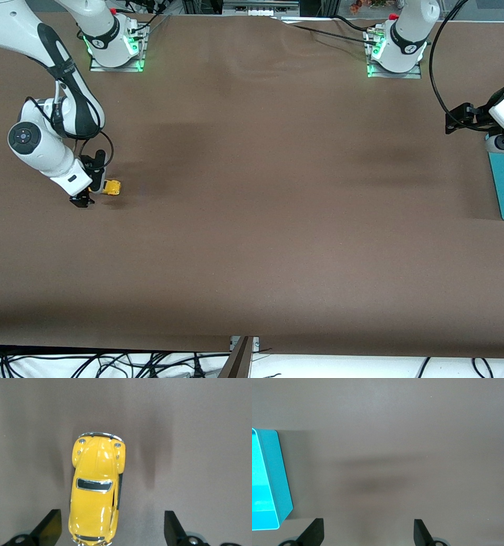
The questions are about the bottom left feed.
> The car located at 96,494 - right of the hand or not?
no
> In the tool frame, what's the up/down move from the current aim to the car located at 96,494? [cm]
That's 2.5 cm up, gripper frame.
